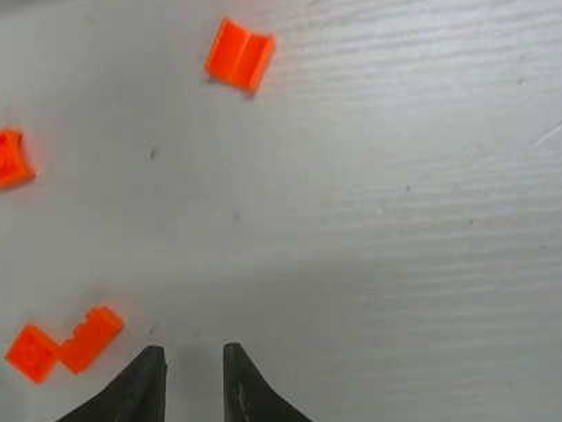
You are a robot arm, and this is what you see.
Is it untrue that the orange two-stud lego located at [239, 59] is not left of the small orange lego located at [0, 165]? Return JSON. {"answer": "no"}
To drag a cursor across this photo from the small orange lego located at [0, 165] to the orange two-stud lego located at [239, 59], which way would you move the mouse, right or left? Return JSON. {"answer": "right"}
